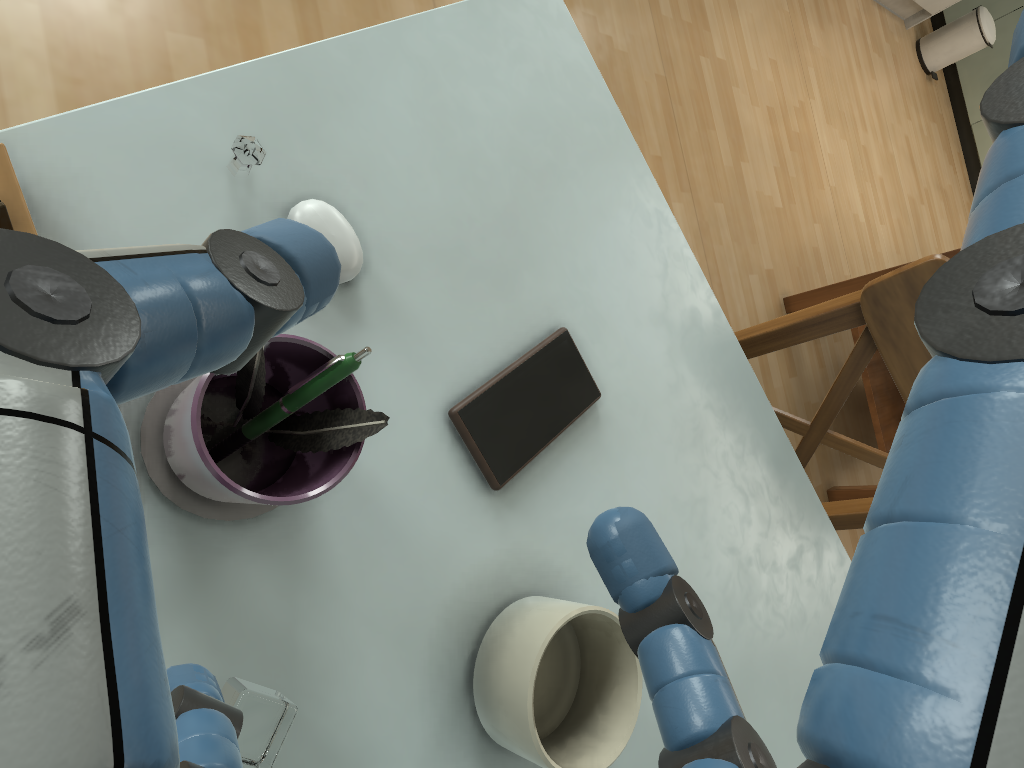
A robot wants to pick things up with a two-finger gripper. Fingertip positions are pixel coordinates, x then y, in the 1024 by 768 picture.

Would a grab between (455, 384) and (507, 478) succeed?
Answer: No

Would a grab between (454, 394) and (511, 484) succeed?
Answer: No

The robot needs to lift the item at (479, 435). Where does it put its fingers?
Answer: [[502, 359], [551, 447]]

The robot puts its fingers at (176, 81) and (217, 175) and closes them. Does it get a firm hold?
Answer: No

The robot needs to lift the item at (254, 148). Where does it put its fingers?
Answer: [[210, 143], [270, 181]]

